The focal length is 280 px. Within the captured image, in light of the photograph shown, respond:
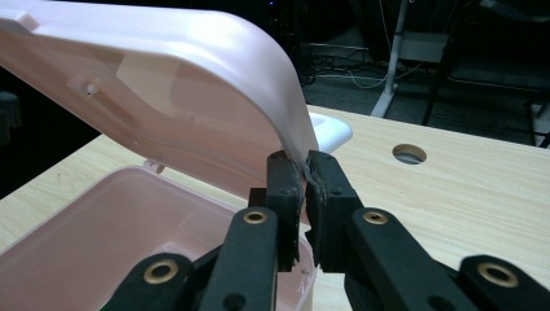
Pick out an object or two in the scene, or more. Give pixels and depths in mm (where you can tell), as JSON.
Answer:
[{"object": "lid", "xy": [182, 64]}, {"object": "white handle", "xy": [330, 130], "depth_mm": 170}]

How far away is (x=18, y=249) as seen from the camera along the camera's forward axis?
21.7cm

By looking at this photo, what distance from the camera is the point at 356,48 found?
2102 mm

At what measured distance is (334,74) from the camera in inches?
78.59

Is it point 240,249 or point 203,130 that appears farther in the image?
point 203,130

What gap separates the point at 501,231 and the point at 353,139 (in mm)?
231

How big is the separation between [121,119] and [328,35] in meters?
2.14

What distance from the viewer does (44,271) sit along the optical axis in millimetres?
235

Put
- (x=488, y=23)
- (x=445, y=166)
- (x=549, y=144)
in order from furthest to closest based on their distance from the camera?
(x=549, y=144)
(x=488, y=23)
(x=445, y=166)

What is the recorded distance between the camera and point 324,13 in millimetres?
2012

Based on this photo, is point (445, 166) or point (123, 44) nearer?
point (123, 44)

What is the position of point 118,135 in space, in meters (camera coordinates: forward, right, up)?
(0.238, -0.132, 0.017)

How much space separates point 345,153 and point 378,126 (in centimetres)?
9.7

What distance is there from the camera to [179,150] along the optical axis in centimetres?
23.1

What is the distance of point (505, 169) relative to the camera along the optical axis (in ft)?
1.29

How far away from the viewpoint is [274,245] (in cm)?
6.1

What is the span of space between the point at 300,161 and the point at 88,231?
0.25 meters

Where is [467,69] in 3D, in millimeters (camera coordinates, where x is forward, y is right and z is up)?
(1059, 731, 325)
